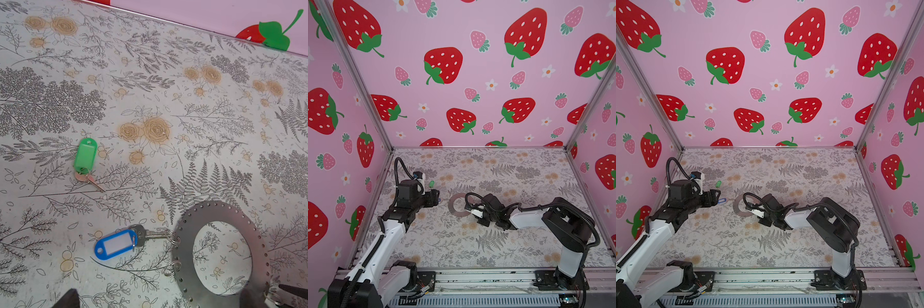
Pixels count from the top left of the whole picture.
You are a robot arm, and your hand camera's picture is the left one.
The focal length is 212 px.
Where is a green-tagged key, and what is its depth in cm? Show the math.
Position in the image: (85, 156)
Opposite edges: (80, 173), (90, 138)
Size in the image = sqrt((90 - 80)^2 + (173 - 138)^2) = 36 px
Actual size: about 4.9 cm
Distance from the camera = focal length * actual size / size in the image = 212 * 4.9 / 36 = 28.9 cm
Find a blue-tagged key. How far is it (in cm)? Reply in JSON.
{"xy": [115, 249], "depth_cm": 24.0}
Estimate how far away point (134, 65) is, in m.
0.35
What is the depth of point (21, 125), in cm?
26.5
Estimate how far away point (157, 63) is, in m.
0.37
